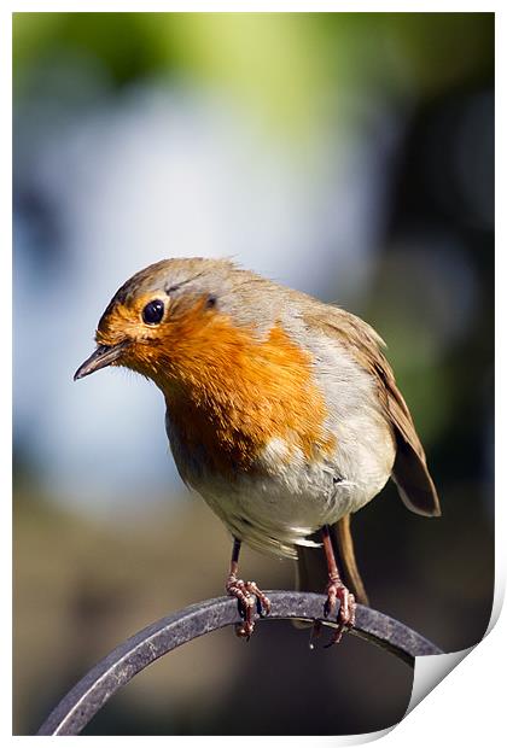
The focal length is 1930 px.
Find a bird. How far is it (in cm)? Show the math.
Position in the image: (269, 416)
Opposite edges: (157, 264), (367, 601)
Span in pixels = sqrt((367 - 157)^2 + (601 - 264)^2) = 397 px
Physical span ≈ 10.5 cm
Distance = focal length * physical span / span in pixels = 1930 * 10.5 / 397 = 51.0 cm
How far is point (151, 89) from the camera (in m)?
0.566
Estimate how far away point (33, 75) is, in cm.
55.4
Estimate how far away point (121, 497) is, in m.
0.598
